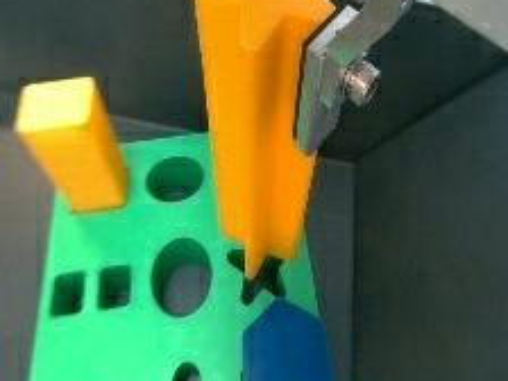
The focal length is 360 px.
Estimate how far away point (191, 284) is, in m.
0.347
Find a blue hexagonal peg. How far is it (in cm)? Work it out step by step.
Pixel: (289, 363)
Edges: (243, 368), (329, 368)
Size in the image = 329 - 243 = 86 px
Real size: about 4.4 cm
Distance from the camera = focal length * real size / size in the image = 360 * 4.4 / 86 = 18.4 cm
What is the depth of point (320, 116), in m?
0.133
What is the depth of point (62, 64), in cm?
41.2
